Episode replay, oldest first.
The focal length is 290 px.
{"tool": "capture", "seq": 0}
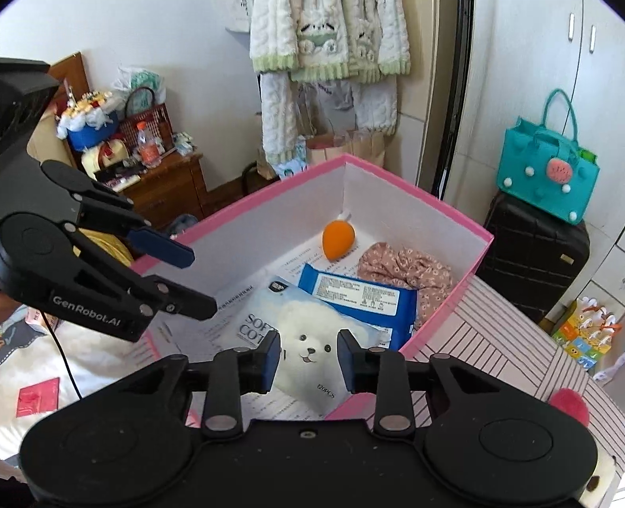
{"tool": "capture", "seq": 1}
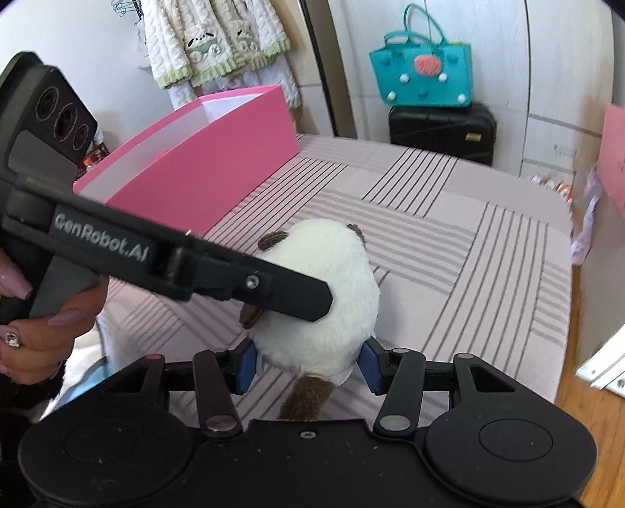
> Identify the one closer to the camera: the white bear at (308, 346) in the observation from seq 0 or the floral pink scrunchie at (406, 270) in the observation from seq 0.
The white bear is closer to the camera.
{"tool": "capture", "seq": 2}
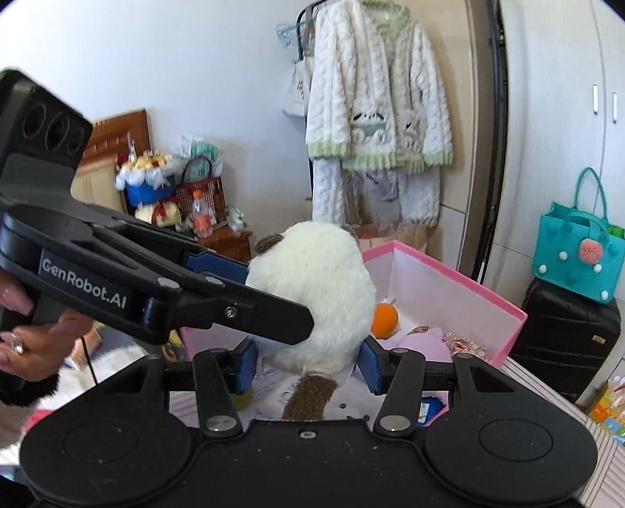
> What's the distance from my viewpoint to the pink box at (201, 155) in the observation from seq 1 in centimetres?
Around 28.8cm.
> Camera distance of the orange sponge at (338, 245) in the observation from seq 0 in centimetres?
Close to 35.6cm.
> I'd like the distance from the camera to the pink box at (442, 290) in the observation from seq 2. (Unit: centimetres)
Approximately 32.9cm.
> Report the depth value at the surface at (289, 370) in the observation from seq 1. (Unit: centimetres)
Maybe 12.4cm.
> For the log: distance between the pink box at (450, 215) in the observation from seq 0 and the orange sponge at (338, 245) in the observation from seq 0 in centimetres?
It comes to 13.8cm.
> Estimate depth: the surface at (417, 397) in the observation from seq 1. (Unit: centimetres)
Its depth is about 6.4cm.
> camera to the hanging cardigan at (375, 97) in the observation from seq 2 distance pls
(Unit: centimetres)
The hanging cardigan at (375, 97) in the observation from seq 2 sits about 83.0cm away.
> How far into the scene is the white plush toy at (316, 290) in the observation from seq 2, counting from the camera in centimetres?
It's roughly 12.4cm from the lens.
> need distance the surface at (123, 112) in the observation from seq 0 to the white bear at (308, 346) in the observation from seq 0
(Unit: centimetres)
Around 115.4cm, point to point.
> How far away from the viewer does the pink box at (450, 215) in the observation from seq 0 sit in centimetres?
Roughly 27.4cm.
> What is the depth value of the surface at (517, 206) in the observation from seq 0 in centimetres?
The camera is 68.3cm from the surface at (517, 206) in the observation from seq 0.
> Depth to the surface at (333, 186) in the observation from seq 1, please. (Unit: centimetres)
Close to 33.9cm.
